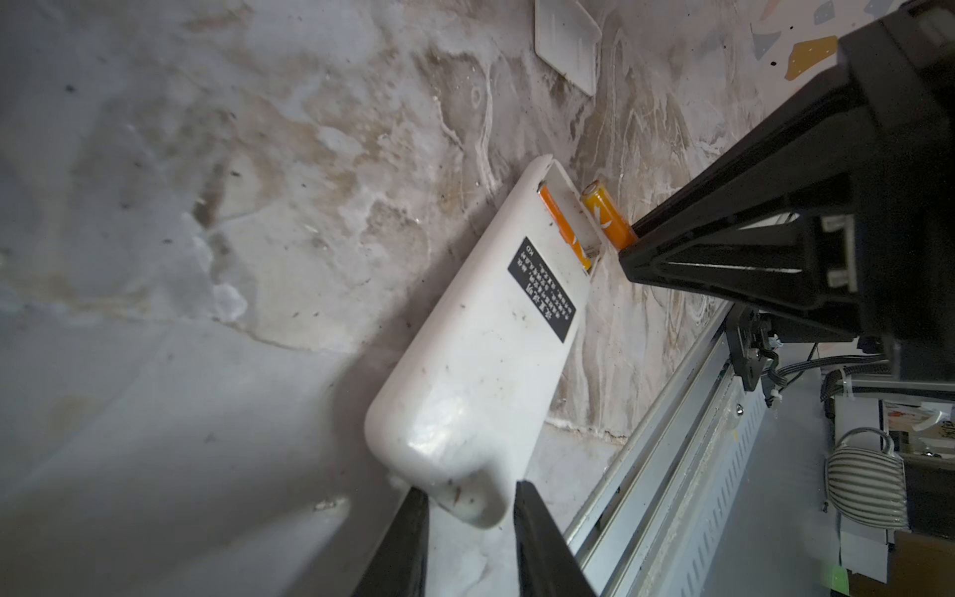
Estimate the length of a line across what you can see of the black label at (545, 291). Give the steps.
Physical size ~ 3.5 cm
Edge pixels: (516, 252), (570, 324)
Apparent size = sqrt((570 - 516)**2 + (324 - 252)**2) = 90 px
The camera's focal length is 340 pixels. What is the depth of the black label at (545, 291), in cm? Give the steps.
Distance = focal length * physical size / apparent size = 340 * 3.5 / 90 = 13.2 cm
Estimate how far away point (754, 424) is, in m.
0.322
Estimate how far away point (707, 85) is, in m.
0.319
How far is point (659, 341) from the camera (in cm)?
22.1
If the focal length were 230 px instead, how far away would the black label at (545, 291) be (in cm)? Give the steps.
Distance = focal length * physical size / apparent size = 230 * 3.5 / 90 = 8.9 cm
